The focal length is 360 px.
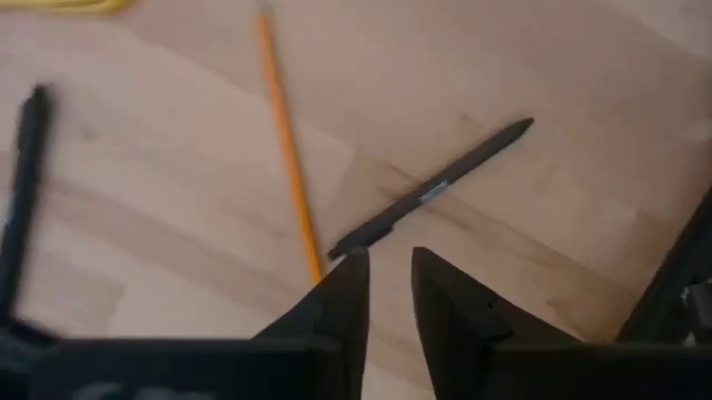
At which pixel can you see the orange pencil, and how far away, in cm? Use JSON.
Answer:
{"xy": [292, 167], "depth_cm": 20.9}

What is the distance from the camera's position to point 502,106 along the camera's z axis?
0.209 metres

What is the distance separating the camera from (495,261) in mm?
223

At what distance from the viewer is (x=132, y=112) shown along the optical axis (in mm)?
204

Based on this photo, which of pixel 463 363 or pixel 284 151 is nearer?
pixel 463 363

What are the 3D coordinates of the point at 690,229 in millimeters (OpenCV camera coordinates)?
(207, 19, 221)

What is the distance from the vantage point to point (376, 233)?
217mm

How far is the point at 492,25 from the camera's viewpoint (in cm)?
20.3

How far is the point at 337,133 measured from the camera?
0.686ft

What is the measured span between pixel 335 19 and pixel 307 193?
0.325ft

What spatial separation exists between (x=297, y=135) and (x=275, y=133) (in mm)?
13

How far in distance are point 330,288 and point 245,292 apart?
16.4cm

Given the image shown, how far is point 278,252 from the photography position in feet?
0.717

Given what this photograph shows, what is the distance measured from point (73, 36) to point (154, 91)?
5.1 cm

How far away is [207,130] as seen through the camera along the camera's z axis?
0.207 metres

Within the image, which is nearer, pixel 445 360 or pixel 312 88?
pixel 445 360

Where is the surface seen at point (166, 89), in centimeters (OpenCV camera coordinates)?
(-10.6, -6.2, 20.3)
